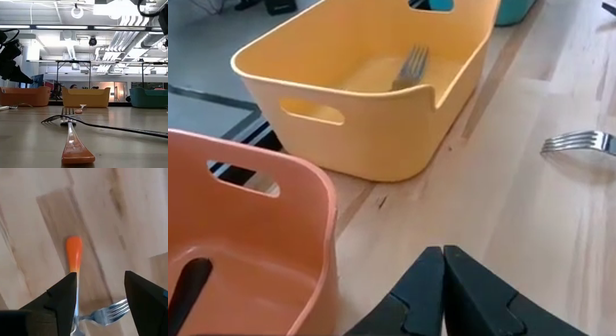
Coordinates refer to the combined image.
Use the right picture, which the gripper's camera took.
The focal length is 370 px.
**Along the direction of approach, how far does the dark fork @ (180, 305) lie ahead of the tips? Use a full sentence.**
The gripper's remaining advance to be level with the dark fork @ (180, 305) is 7.4 centimeters.

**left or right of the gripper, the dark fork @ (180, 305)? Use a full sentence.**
In this image, the dark fork @ (180, 305) sits on the gripper's left.

